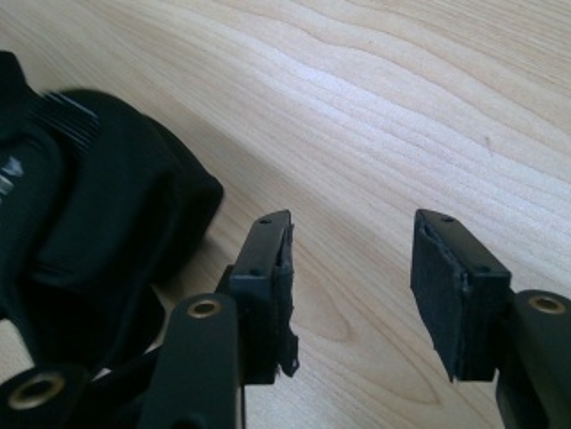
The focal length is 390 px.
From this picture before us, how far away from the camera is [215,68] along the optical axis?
0.691ft

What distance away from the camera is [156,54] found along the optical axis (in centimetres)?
22.4

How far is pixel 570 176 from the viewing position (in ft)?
0.493

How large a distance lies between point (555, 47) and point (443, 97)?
56 mm

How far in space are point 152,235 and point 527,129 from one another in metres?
0.161

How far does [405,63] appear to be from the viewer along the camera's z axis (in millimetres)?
184

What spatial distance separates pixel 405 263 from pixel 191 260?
0.095 m

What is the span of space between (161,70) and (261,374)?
191mm

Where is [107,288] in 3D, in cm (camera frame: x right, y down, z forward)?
(-6.3, 2.7, 14.5)

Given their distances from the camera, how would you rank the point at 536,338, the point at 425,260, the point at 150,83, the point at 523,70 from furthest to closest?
the point at 150,83
the point at 523,70
the point at 425,260
the point at 536,338

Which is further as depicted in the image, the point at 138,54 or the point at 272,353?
the point at 138,54

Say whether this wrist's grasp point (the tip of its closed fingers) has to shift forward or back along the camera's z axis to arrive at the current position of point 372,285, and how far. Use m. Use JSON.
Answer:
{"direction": "forward", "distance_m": 0.047}

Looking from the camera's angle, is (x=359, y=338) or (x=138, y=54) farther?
(x=138, y=54)

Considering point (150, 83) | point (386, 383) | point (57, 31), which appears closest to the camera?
point (386, 383)

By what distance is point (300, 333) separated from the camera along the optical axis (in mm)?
160

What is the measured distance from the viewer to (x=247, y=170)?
0.188 metres

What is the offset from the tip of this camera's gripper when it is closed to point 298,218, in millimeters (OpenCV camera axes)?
(-13, -4, 63)

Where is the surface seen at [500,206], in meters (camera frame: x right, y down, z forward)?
(0.090, -0.003, 0.154)

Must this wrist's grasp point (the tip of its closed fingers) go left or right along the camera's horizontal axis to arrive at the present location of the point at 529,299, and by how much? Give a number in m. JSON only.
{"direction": "right", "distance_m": 0.025}

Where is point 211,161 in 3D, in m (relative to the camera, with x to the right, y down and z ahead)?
(-0.036, -0.026, 0.194)

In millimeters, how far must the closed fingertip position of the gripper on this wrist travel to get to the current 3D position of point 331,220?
60

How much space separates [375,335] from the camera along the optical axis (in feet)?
0.500

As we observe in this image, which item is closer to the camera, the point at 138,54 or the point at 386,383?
the point at 386,383

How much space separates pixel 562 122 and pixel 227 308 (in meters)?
0.166

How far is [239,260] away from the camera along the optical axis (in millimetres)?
80

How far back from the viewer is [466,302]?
6.9cm

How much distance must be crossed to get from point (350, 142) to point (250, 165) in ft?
0.160
